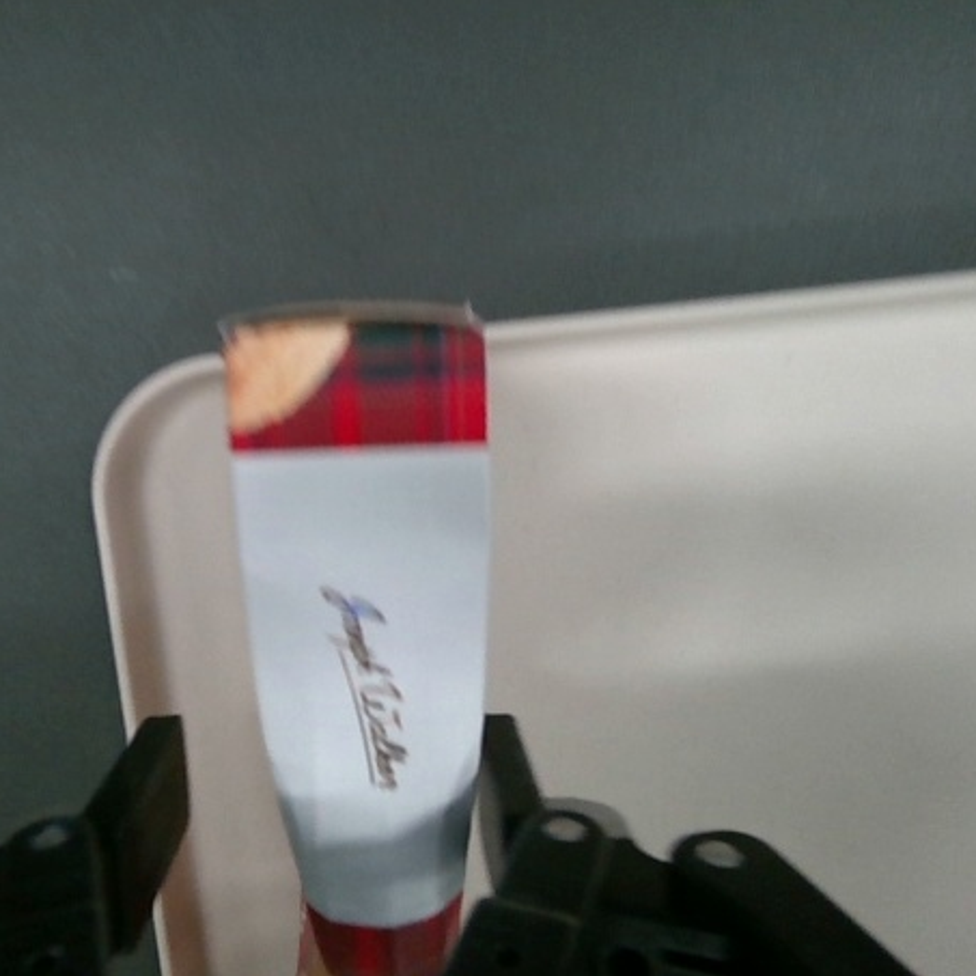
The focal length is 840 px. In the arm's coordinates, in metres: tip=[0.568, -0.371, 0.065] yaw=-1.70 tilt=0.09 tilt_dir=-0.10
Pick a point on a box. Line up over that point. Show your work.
Box: pixel (358, 572)
Where the gripper would land: (321, 739)
Offset right in the picture ~ 0.009 m
Offset up in the picture ~ 0.040 m
Picture right, in the arm's axes = (cos(yaw), sin(yaw)) = (cos(-1.70), sin(-1.70)) = (-0.129, -0.992)
Picture up, in the arm's axes = (-sin(yaw), cos(yaw)) = (0.992, -0.129)
Move = offset right * picture right + offset up * picture up = 0.009 * (-0.129, -0.992) + 0.040 * (0.992, -0.129) = (0.039, -0.014) m
New position = tip + move = (0.568, -0.371) + (0.039, -0.014) = (0.607, -0.385) m
Distance to move = sqrt(0.039**2 + (-0.014)**2) = 0.041 m
Already lined up (within 0.02 m)? 0.041 >= 0.02, so no
